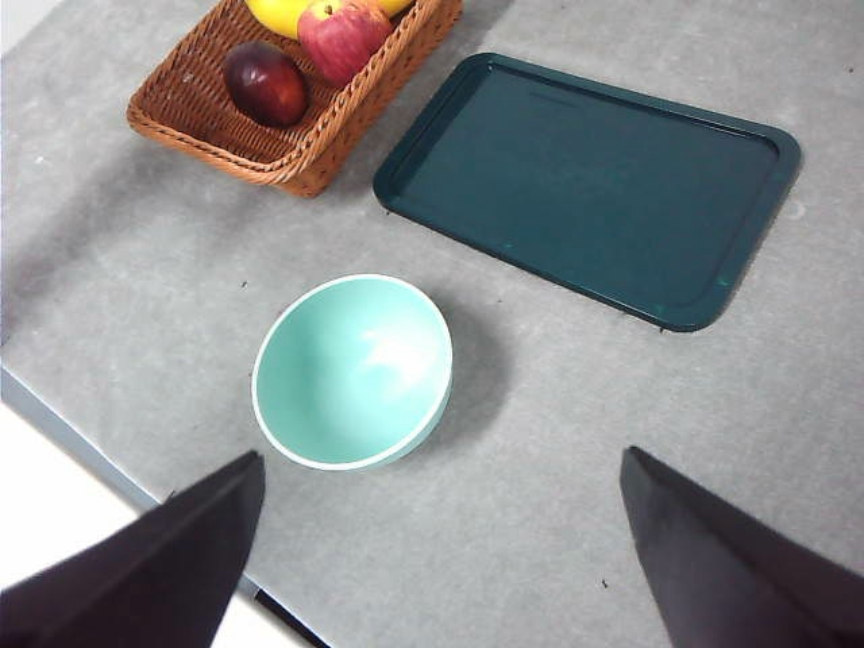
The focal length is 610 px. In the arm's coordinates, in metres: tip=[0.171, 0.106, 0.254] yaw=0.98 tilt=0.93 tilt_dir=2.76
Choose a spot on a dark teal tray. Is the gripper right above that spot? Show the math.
Dark teal tray: at (635, 199)
Spot straight below the gripper: (561, 602)
Offset right in the picture ≈ 0.073 m
Offset up in the picture ≈ 0.248 m
Picture right, in the arm's axes = (cos(yaw), sin(yaw)) = (cos(0.98), sin(0.98)) = (0.557, 0.830)
Picture up, in the arm's axes = (-sin(yaw), cos(yaw)) = (-0.830, 0.557)
Move = offset right × picture right + offset up × picture up = 0.073 × (0.557, 0.830) + 0.248 × (-0.830, 0.557) = (-0.165, 0.199) m
New position = tip + move = (0.171, 0.106) + (-0.165, 0.199) = (0.006, 0.305) m
Distance to move = √((-0.165)² + 0.199²) = 0.259 m
Lined up (within 0.02 m)? 0.259 ≥ 0.02, so no
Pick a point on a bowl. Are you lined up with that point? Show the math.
Bowl: at (353, 371)
Spot straight below the gripper: (561, 602)
Offset right in the picture ≈ -0.124 m
Offset up in the picture ≈ 0.141 m
Picture right, in the arm's axes = (cos(yaw), sin(yaw)) = (cos(0.98), sin(0.98)) = (0.557, 0.830)
Picture up, in the arm's axes = (-sin(yaw), cos(yaw)) = (-0.830, 0.557)
Move = offset right × picture right + offset up × picture up = -0.124 × (0.557, 0.830) + 0.141 × (-0.830, 0.557) = (-0.186, -0.024) m
New position = tip + move = (0.171, 0.106) + (-0.186, -0.024) = (-0.015, 0.082) m
Distance to move = √((-0.186)² + (-0.024)²) = 0.188 m
Lined up (within 0.02 m)? 0.188 ≥ 0.02, so no
